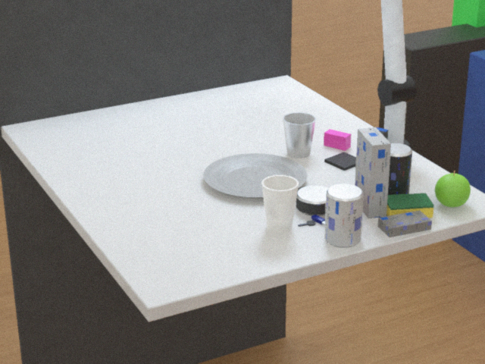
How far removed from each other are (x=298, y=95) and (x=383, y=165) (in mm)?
758

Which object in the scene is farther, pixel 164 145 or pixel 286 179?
pixel 164 145

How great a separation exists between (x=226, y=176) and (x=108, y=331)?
2.950 ft

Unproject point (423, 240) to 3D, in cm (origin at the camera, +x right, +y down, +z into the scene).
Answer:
(37.4, 12.1, 212.1)

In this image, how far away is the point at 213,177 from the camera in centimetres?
233.2

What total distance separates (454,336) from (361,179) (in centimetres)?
138.1

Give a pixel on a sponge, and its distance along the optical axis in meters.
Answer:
(409, 204), 2.169 meters

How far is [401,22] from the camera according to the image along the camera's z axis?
234.2cm

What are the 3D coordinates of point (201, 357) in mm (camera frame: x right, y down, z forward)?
(-131, 554, 3252)

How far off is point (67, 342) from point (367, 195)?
121.7cm

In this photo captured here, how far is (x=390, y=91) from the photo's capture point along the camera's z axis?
2.360m

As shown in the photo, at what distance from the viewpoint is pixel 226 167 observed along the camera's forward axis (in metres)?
2.390

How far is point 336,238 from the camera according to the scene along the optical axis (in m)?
2.053

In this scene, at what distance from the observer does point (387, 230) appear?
2101 mm

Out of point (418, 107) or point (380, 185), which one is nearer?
point (380, 185)

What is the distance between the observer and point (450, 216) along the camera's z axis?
218.5 centimetres

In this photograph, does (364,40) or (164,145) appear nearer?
(164,145)

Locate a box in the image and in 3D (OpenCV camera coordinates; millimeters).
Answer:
(337, 139), at (231, -102, 2497)

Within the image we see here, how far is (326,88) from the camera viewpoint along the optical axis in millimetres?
5521
